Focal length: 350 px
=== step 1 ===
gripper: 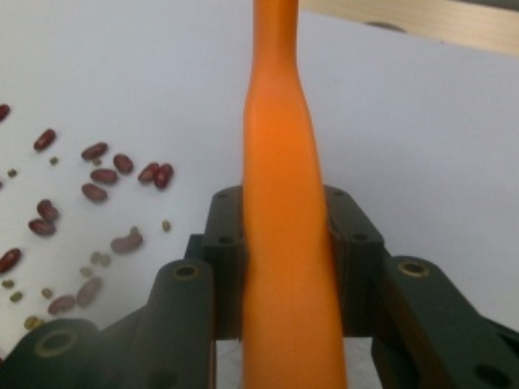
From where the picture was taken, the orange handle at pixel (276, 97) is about 0.087 m away.
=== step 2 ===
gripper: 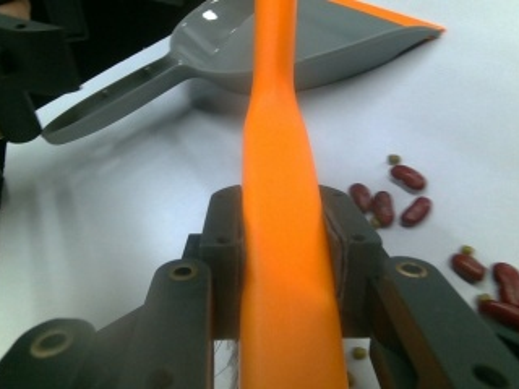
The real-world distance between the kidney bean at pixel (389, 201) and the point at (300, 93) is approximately 0.107 m.
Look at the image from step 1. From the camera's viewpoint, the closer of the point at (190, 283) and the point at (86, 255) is the point at (190, 283).
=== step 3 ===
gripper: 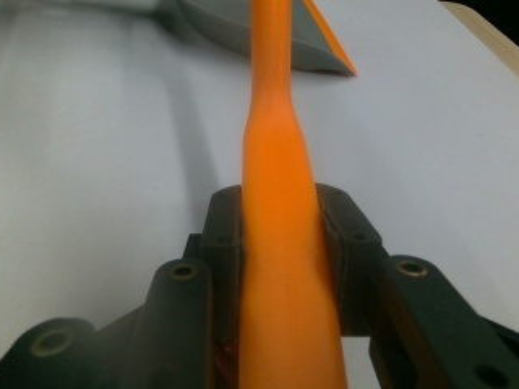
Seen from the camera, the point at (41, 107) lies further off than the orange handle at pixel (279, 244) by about 0.120 m.
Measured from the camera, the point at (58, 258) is 0.146 m away.
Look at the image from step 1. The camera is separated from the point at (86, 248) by 0.174 m.
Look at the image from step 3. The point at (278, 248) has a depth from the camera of 0.081 m.
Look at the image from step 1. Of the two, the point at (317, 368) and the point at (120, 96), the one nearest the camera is the point at (317, 368).
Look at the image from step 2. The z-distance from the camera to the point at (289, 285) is 0.074 m.
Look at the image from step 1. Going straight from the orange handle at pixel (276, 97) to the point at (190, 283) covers 0.048 m.
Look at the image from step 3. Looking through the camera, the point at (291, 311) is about 0.072 m away.
